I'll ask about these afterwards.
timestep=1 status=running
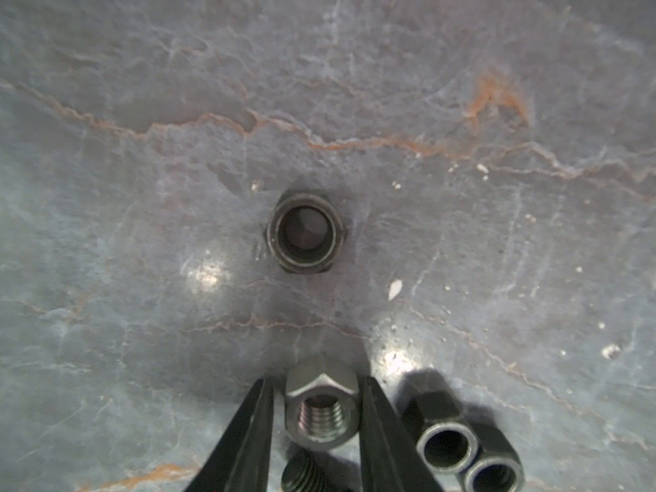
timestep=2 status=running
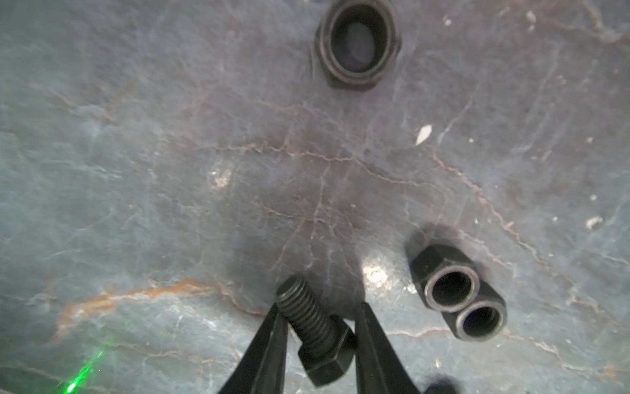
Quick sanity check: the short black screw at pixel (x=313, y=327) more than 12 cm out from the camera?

No

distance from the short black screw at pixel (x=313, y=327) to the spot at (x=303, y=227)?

3.6 cm

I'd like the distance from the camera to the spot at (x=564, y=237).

8.9 cm

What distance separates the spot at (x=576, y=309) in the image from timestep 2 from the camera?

10.1 cm

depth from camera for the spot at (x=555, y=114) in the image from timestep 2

7.5 cm

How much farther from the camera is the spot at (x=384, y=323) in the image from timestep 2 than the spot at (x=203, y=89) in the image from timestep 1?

2.7 cm

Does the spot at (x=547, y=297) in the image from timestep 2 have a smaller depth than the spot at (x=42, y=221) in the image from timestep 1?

No

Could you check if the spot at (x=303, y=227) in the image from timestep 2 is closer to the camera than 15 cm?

Yes

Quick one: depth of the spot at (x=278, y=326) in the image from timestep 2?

8.5 cm

